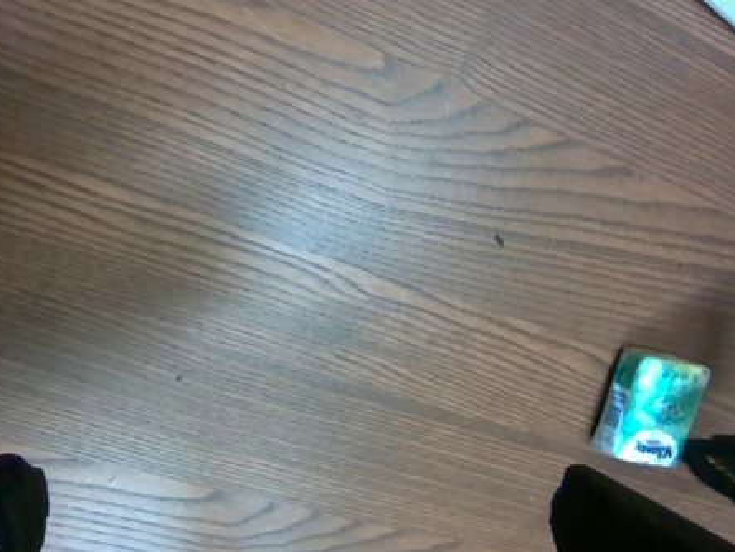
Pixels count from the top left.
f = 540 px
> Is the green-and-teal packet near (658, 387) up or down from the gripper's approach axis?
Move the gripper down.
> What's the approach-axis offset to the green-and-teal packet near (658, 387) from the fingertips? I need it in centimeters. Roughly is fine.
About 22 cm, forward only.
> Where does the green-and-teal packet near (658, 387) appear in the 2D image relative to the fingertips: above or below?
In the 2D image, the green-and-teal packet near (658, 387) is above the fingertips.
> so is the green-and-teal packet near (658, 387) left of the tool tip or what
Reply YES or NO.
NO
